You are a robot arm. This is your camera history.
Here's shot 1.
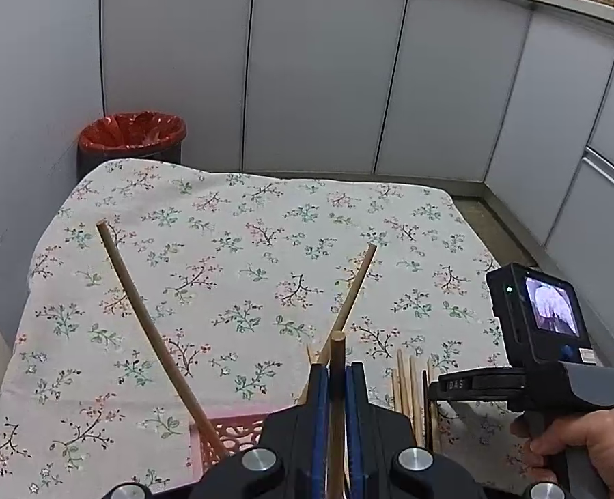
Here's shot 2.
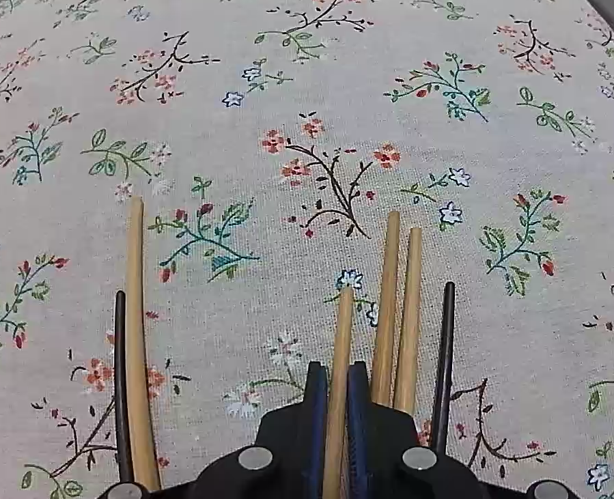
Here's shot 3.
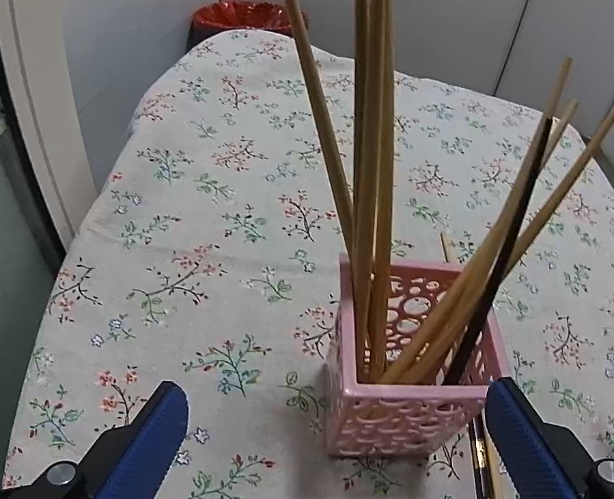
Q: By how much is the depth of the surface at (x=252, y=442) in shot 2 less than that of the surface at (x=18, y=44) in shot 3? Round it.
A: 9 cm
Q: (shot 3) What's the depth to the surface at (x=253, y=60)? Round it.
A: 53 cm
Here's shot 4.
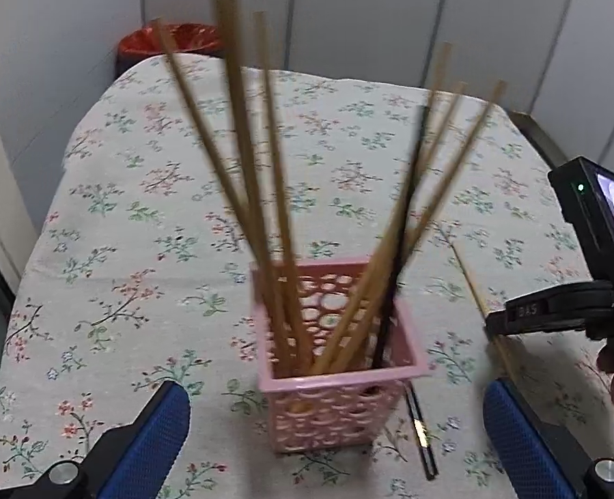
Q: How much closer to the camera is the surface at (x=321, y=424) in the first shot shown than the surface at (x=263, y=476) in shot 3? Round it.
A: 12 cm
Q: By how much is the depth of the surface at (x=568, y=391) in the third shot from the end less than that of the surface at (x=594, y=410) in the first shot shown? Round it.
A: 9 cm
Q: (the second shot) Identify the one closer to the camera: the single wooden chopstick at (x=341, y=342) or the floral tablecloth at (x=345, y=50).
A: the single wooden chopstick
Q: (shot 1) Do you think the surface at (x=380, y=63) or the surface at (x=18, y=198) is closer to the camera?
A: the surface at (x=18, y=198)
